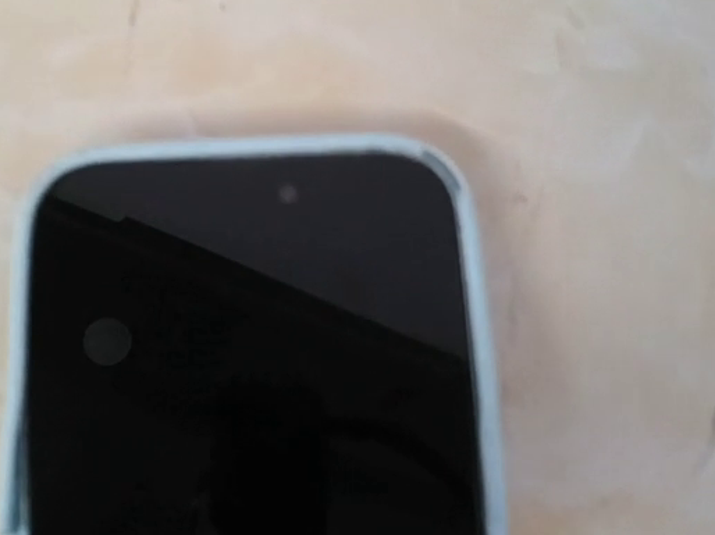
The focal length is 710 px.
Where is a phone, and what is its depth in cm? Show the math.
Pixel: (253, 388)
Endpoints: (11, 364), (491, 364)
Apparent size = 491 - 11 = 480 px
True size ≈ 7.8 cm
Distance = focal length * true size / apparent size = 710 * 7.8 / 480 = 11.5 cm
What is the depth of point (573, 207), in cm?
12.9
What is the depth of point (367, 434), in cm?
10.7
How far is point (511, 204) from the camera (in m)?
0.13
